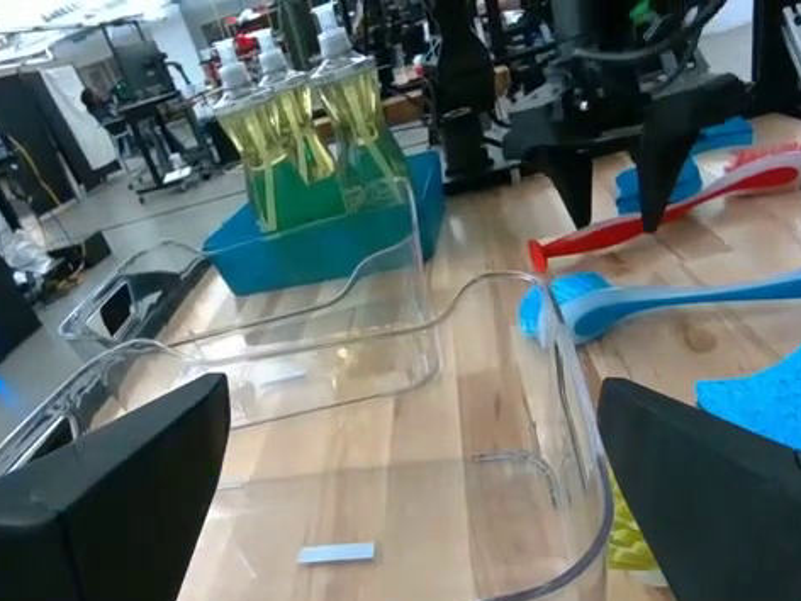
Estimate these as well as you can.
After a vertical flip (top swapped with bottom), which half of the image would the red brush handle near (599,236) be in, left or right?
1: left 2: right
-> 2: right
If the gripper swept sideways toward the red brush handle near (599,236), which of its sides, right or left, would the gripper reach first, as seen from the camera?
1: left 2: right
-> 1: left
